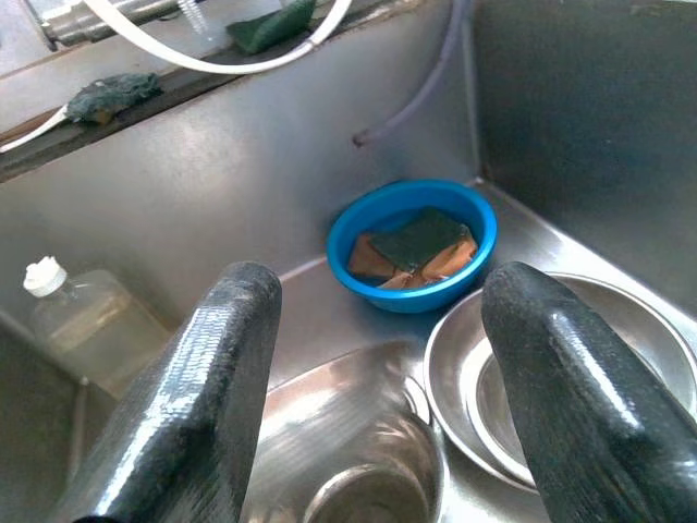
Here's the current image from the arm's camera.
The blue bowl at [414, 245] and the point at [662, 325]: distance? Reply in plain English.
About 21.2 centimeters apart.
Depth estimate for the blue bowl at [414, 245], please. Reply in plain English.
Close to 43.0 centimeters.
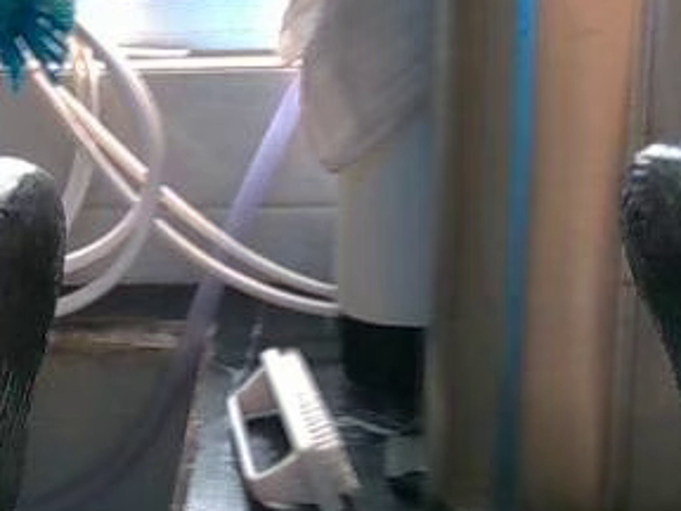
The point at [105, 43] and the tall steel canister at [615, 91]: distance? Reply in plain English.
About 18.7 centimeters apart.
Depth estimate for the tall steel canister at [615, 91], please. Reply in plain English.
Close to 26.5 centimeters.
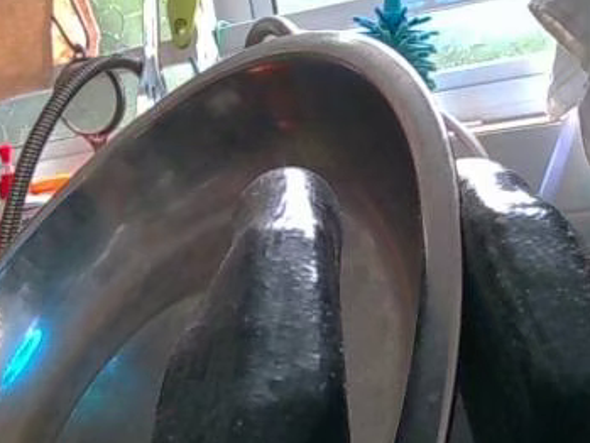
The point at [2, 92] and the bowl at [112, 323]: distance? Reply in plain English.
About 55.8 centimeters apart.
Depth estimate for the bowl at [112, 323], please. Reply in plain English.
Close to 22.5 centimeters.
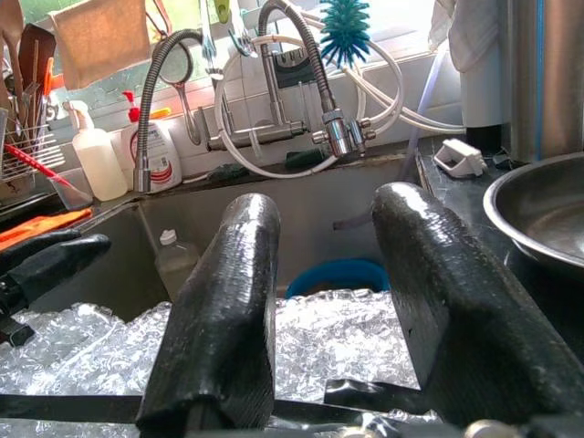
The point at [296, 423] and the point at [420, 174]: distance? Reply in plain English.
About 37.9 centimeters apart.
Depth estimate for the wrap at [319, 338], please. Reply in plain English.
Close to 16.5 centimeters.
